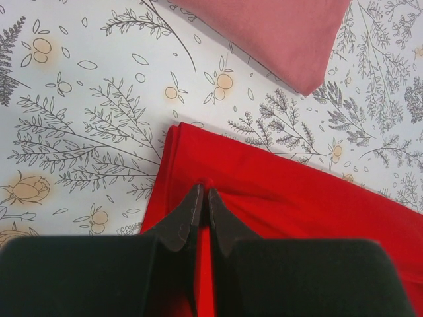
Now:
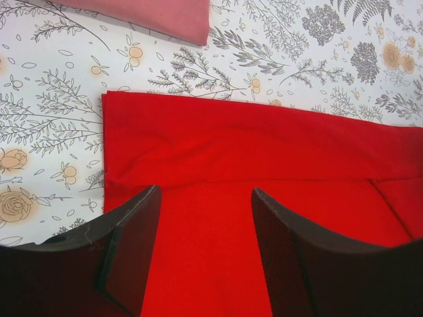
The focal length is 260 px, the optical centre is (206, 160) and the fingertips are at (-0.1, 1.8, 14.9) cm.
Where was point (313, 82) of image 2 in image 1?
[391, 162]
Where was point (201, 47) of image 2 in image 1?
[298, 94]
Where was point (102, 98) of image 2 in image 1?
[170, 131]
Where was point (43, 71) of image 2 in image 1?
[103, 78]
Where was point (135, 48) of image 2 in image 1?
[225, 76]
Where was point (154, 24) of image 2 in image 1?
[265, 57]
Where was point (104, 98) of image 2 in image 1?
[176, 131]
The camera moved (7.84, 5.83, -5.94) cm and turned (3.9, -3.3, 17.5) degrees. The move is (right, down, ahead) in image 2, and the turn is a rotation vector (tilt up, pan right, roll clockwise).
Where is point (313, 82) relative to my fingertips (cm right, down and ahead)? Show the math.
Same point in image 1: (391, 162)
Lens distortion: small
Without the rotation = (391, 162) rotated by (-3.9, 3.3, -17.5) degrees = (408, 120)
Disparity in x = 408 − 313 = 95 px
Pixels from centre = 408 − 206 = 202 px
Depth = (focal length × move right − pixels from centre × move ahead) ÷ disparity = (260 × 7.84 − 202 × (-5.94)) ÷ 95 = (2038.4 − (-1199.88)) ÷ 95 = 3238.28 ÷ 95 = 34.1 cm
Right of the camera ≈ 14.2 cm
Down from the camera ≈ -10.4 cm
Offset = (right, down, depth) − fingertips = (14.2, -10.4, 34.1) − (-0.1, 1.8, 14.9) = (14.3, -12.2, 19.2) cm
Would the fingertips close on that exact spot? no
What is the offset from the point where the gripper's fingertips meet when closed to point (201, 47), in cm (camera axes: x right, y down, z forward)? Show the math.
Same point in image 1: (298, 94)
Lens distortion: small
Without the rotation = (298, 94) rotated by (-3.9, 3.3, -17.5) degrees = (291, 84)
Disparity in x = 291 − 201 = 90 px
Pixels from centre = 291 − 206 = 85 px
Depth = (focal length × move right − pixels from centre × move ahead) ÷ disparity = (260 × 7.84 − 85 × (-5.94)) ÷ 90 = (2038.4 − (-504.9)) ÷ 90 = 2543.3 ÷ 90 = 28.3 cm
Right of the camera ≈ -0.5 cm
Down from the camera ≈ -12.4 cm
Offset = (right, down, depth) − fingertips = (-0.5, -12.4, 28.3) − (-0.1, 1.8, 14.9) = (-0.4, -14.2, 13.4) cm
Would the fingertips close on that exact spot? no
